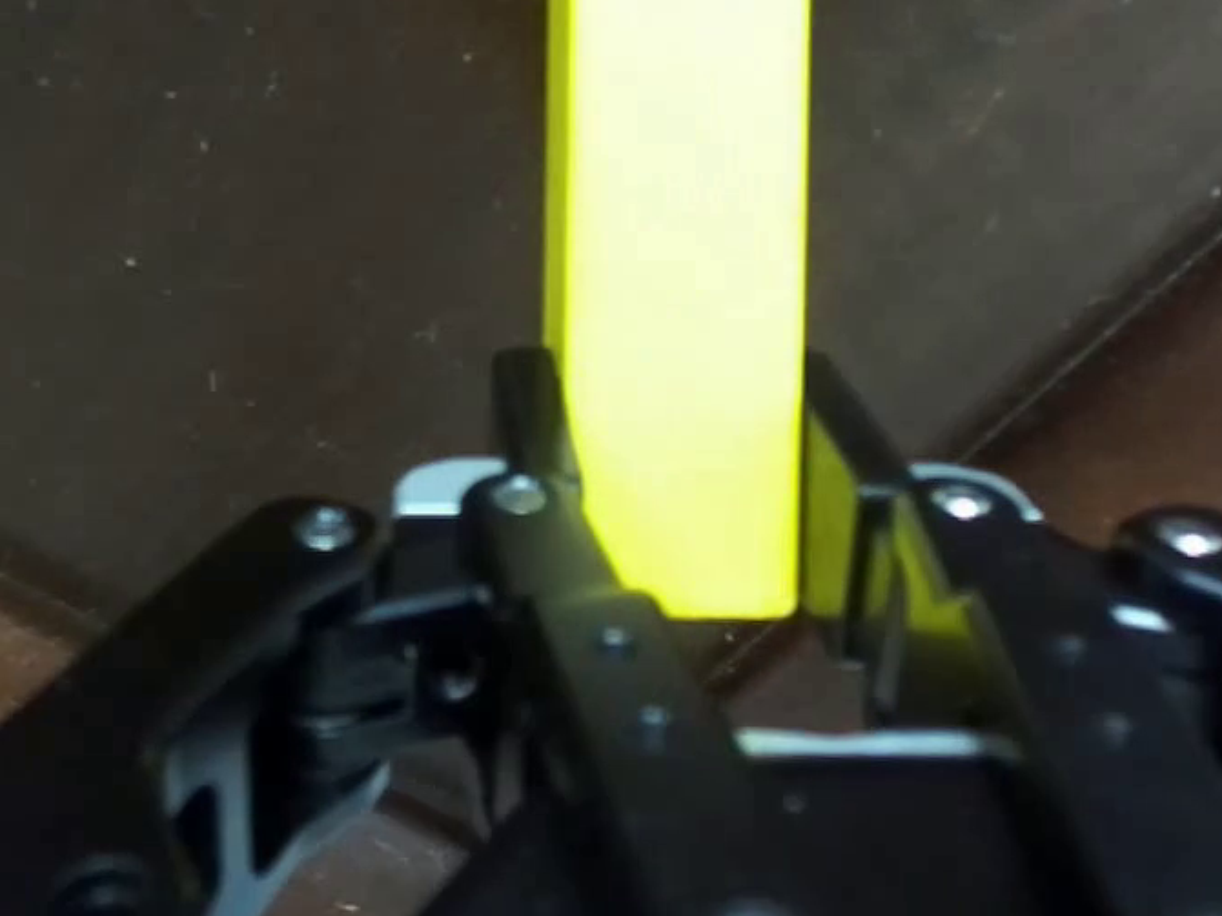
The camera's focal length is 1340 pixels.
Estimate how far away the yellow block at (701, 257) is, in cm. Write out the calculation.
Real span ≈ 2.9 cm
Endpoints: (547, 255), (804, 259)
Span in the image = √((804 − 547)² + (259 − 255)²) = 257 px
Depth = focal length × real span ÷ span in the image = 1340 × 2.9 ÷ 257 = 15.1 cm
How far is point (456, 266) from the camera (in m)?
0.24
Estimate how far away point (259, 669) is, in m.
0.10
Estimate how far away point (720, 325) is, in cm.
15.0
